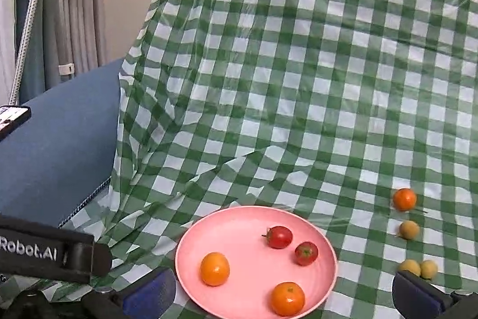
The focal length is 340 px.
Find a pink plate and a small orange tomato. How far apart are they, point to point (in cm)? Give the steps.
Pink plate: pixel (234, 232), depth ≈ 45.7 cm
Small orange tomato: pixel (286, 297), depth ≈ 34.7 cm
Difference in the image plane ≈ 9.2 cm
Depth difference = 45.7 - 34.7 = 11.0 cm
Distance = √(difference in the image plane² + depth difference²) = √(9.2² + 11.0²) = 14.3 cm
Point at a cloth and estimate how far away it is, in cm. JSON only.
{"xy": [309, 81], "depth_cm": 64.7}
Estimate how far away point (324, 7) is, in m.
0.615
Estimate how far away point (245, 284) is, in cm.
39.0
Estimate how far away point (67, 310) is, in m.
0.077
